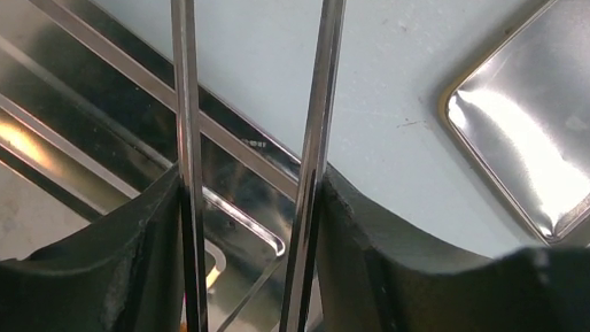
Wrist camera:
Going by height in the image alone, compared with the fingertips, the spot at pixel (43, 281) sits lower.
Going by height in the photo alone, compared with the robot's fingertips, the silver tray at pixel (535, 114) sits higher.
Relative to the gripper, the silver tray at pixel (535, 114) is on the right.
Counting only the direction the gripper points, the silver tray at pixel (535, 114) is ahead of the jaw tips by 72 millimetres.
